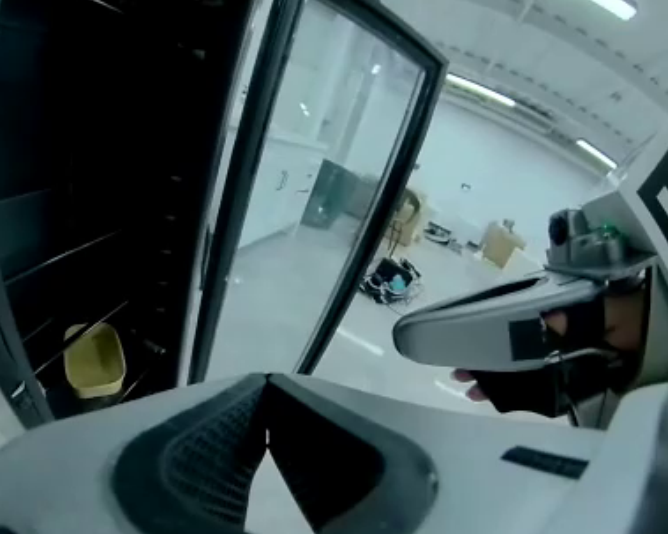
### Using depth, how far is the spot at pixel (198, 346) from the yellow container at (96, 360)? Answer in a sentence.
In the real scene, the spot at pixel (198, 346) and the yellow container at (96, 360) are separated by 22.5cm, point to point.

### Based on this photo, what's the distance between the spot at pixel (427, 390) and the spot at pixel (214, 221)? Answer in a sentence.
The estimated distance from the spot at pixel (214, 221) to the spot at pixel (427, 390) is 126.1cm.

### Which is the more faraway one, the yellow container at (96, 360) or the spot at pixel (198, 346)? Answer in a sentence.
Between the yellow container at (96, 360) and the spot at pixel (198, 346), the more distant from the lens is the spot at pixel (198, 346).

### Estimate, in the real 3D scene, the distance from the spot at pixel (245, 258) to the spot at pixel (228, 254). Answer in a sentence.
The distance from the spot at pixel (245, 258) to the spot at pixel (228, 254) is 7.5cm.

